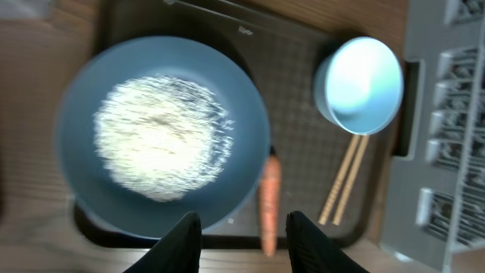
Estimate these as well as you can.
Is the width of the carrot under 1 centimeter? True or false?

false

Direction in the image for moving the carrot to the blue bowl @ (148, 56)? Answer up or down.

up

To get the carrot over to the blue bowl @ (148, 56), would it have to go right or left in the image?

left

